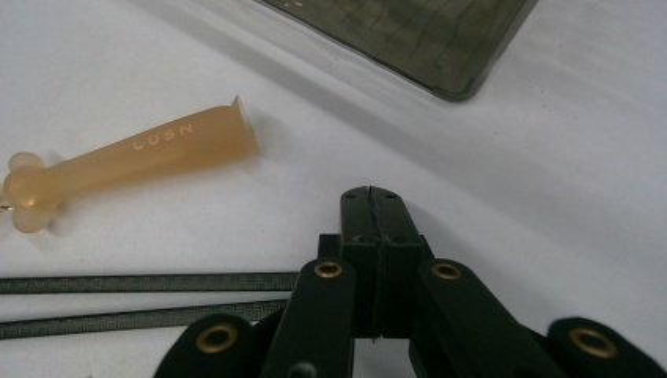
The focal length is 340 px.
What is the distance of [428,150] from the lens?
0.398ft

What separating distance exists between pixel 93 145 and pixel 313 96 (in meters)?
0.082

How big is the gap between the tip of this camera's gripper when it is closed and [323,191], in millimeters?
14

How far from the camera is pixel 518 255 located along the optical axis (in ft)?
0.353

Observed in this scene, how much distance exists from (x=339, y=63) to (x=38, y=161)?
0.361ft

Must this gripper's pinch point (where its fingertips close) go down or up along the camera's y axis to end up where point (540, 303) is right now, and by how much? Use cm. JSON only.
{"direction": "down", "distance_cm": 2.8}

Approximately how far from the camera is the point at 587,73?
0.447ft

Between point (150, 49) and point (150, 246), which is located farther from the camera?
point (150, 49)

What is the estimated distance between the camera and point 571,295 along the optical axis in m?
0.103

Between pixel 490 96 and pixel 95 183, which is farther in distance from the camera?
pixel 490 96

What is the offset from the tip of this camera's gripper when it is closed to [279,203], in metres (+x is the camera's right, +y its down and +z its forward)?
(-0.027, -0.002, 0.003)

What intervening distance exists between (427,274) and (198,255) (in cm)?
7.4

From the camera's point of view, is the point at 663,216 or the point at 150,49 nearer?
the point at 663,216

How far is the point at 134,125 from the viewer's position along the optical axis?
126 mm

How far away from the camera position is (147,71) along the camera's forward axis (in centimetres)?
13.5

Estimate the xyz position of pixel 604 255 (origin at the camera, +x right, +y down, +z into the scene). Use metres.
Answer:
(0.086, 0.021, 0.107)

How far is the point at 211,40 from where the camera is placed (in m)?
0.141

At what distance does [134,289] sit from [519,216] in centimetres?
12.5

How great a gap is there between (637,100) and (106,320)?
203mm

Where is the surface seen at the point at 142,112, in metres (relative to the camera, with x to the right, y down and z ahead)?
(-0.072, -0.029, 0.128)

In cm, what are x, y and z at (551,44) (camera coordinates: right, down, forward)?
(9.1, -6.0, 14.1)

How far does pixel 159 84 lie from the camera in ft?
0.435

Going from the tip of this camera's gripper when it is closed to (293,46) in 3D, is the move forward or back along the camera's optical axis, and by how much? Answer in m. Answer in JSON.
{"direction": "forward", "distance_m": 0.027}

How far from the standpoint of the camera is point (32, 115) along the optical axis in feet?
0.419
